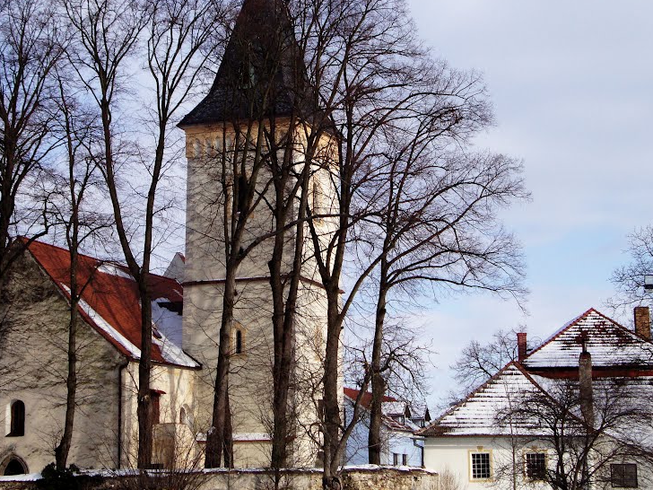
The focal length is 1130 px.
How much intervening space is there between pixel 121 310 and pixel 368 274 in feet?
37.9

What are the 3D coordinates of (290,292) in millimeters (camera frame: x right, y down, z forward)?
(-1016, 1315, 31553)

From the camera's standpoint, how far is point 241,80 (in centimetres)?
3317

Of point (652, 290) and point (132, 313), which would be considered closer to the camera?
point (652, 290)

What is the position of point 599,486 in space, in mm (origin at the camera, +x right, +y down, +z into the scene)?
(8095, 7165, 33663)

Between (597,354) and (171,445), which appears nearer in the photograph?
(171,445)

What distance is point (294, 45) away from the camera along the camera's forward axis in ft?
105

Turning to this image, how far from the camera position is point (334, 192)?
37896 mm

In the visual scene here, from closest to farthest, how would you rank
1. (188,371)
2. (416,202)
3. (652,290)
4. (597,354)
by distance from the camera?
(652,290), (416,202), (188,371), (597,354)

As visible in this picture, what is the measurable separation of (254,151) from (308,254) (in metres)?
5.64

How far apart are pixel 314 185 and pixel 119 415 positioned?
9992 mm

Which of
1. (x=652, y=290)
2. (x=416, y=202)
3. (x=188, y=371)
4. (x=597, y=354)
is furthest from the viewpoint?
(x=597, y=354)

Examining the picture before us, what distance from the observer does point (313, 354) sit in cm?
3879

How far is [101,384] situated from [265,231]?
745 cm

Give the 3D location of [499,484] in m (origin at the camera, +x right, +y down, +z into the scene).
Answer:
(5.92, 8.20, 38.93)

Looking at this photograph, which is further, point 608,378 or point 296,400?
point 608,378

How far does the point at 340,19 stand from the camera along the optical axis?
31440 mm

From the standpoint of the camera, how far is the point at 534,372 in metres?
46.2

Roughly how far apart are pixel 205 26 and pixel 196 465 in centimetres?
1243

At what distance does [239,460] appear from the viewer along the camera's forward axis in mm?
35638

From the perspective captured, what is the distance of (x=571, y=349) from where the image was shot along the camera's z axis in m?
46.5

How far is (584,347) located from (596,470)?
21422 millimetres

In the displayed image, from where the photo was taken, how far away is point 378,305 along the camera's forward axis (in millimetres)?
34673
